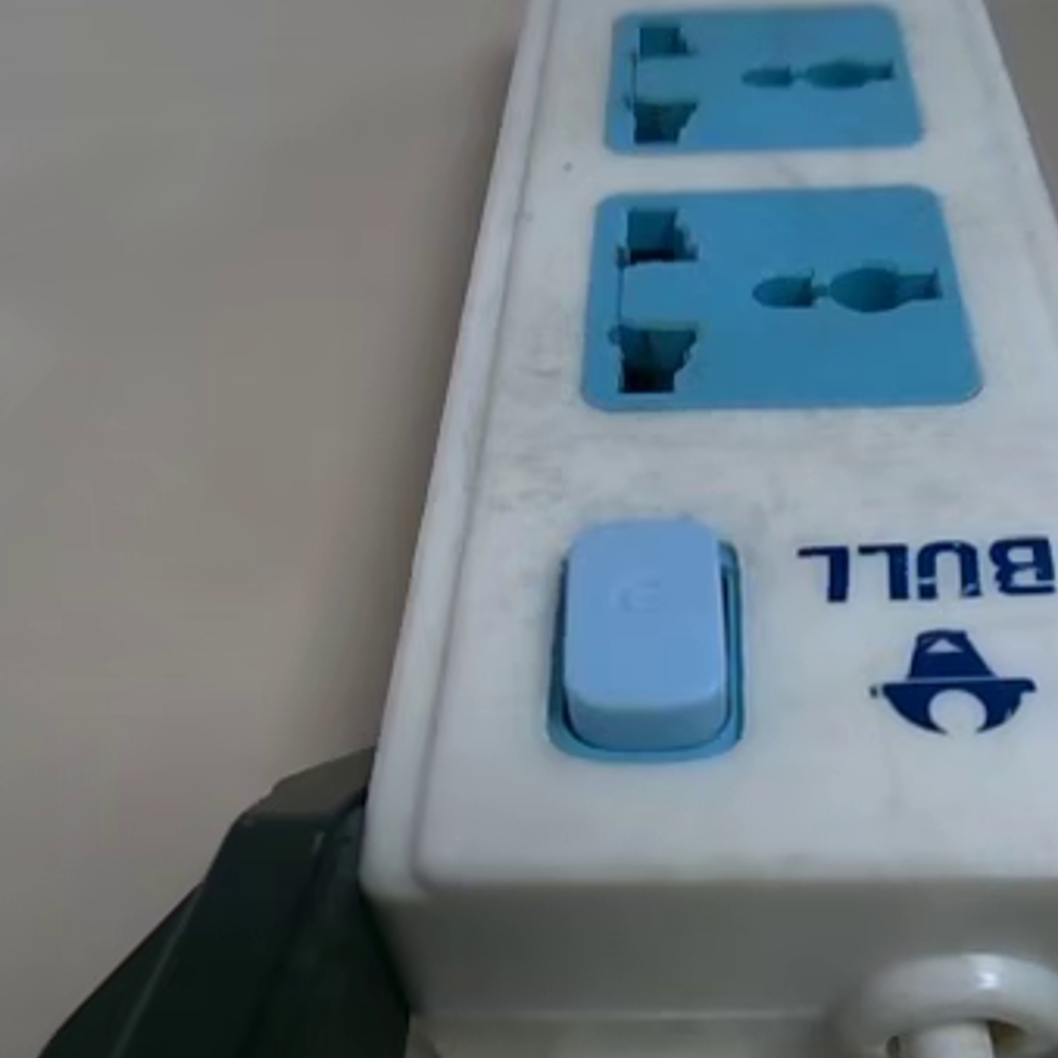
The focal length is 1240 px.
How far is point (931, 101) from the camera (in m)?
0.131
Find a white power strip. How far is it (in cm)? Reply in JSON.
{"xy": [803, 778], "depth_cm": 7.7}
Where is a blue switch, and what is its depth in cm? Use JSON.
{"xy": [644, 631], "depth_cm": 8.1}
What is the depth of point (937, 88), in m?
0.133
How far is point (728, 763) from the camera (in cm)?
7.8
